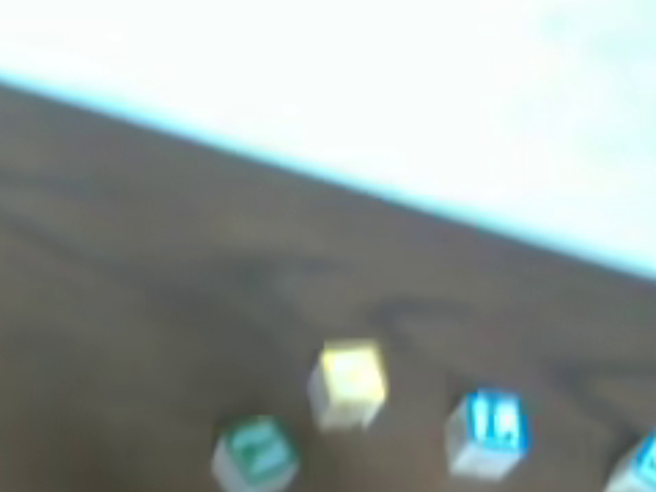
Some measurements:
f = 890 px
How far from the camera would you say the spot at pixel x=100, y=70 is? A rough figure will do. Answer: Maybe 23 inches.
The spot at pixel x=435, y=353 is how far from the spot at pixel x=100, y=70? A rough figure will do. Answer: I'd say 11 inches.
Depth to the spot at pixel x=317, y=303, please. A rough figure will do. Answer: 22 inches from the camera.
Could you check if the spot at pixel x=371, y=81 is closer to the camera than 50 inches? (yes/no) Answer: Yes
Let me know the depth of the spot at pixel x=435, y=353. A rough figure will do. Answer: I'd say 21 inches.
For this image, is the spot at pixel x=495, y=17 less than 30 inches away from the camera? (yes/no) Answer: Yes
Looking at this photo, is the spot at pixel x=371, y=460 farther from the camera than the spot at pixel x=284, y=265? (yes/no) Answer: No
